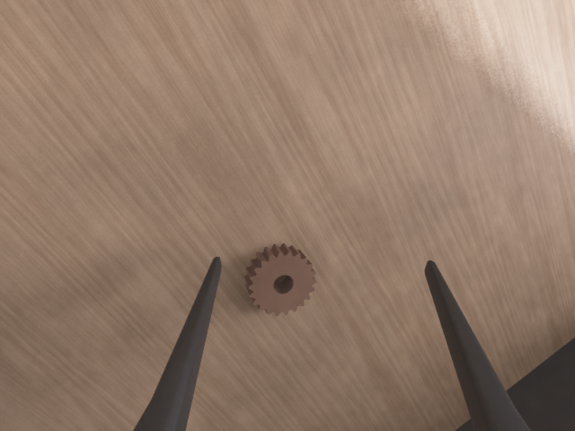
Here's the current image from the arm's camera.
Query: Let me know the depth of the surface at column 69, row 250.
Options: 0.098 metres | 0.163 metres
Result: 0.163 metres
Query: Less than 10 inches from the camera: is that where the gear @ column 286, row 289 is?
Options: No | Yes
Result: Yes
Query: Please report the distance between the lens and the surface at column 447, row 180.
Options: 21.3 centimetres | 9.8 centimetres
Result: 21.3 centimetres
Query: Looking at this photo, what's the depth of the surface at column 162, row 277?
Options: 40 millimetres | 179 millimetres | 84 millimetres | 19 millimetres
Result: 179 millimetres
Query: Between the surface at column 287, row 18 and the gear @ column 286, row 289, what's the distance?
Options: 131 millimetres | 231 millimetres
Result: 131 millimetres
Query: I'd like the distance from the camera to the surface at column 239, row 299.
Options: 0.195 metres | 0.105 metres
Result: 0.195 metres
